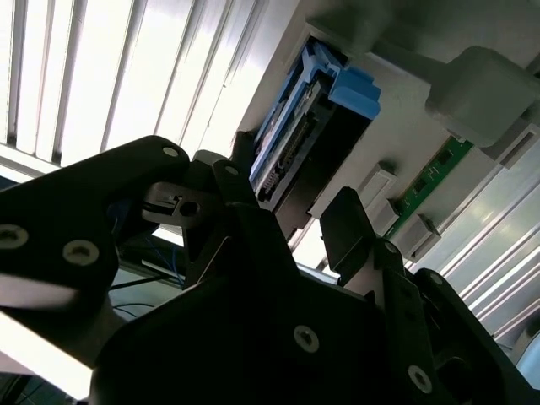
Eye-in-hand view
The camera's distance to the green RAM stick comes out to 25.8 cm.
